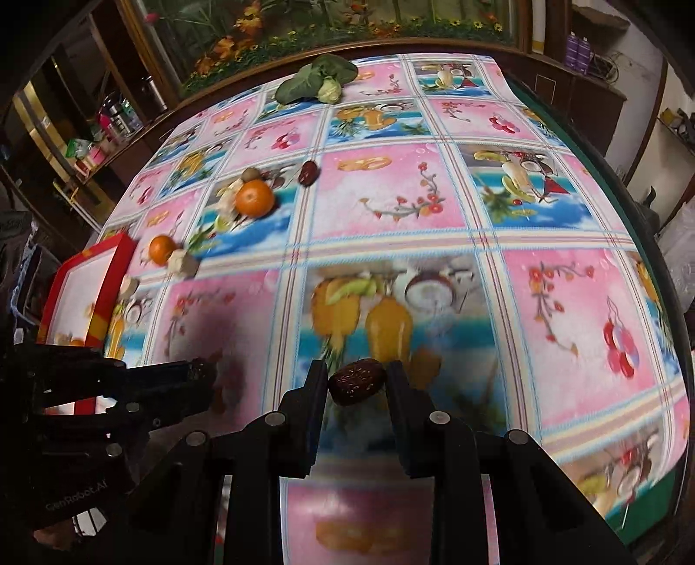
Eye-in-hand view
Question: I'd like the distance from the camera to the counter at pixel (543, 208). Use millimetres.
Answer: about 185 millimetres

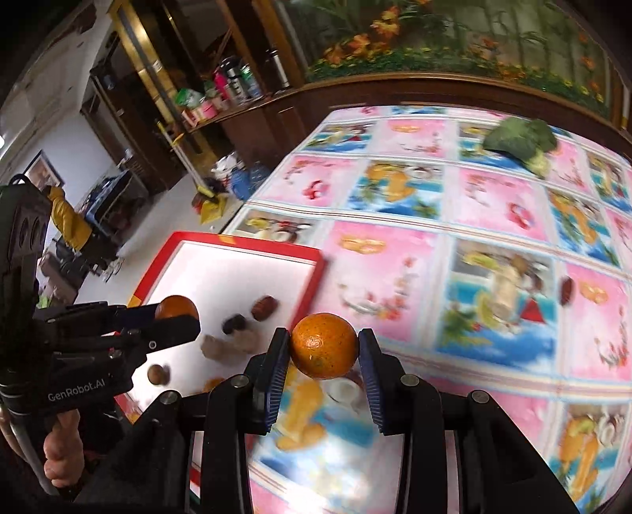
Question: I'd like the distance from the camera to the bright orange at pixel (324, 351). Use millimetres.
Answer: about 109 millimetres

